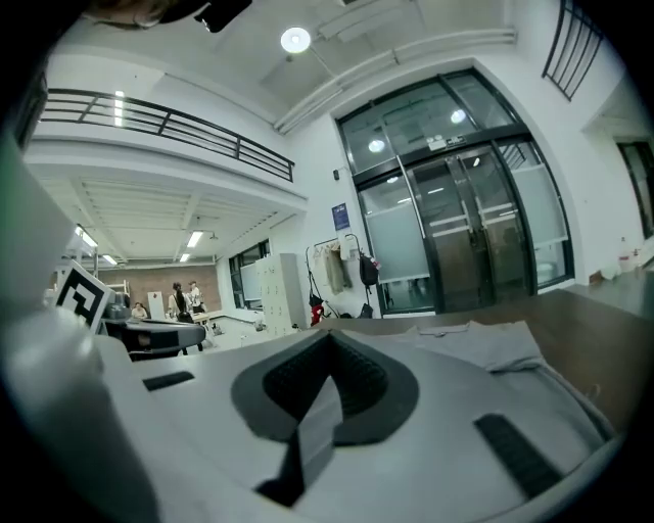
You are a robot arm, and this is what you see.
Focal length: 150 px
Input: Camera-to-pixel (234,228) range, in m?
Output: About 3.82 metres
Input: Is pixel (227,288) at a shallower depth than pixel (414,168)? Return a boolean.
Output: False
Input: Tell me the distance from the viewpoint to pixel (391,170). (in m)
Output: About 2.35 metres
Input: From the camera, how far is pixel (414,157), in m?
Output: About 2.10 metres
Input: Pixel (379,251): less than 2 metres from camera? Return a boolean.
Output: False
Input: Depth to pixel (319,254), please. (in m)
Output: About 2.44 metres
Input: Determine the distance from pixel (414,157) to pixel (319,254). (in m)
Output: About 2.25 metres
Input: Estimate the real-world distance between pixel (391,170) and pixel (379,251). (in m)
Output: About 1.45 metres
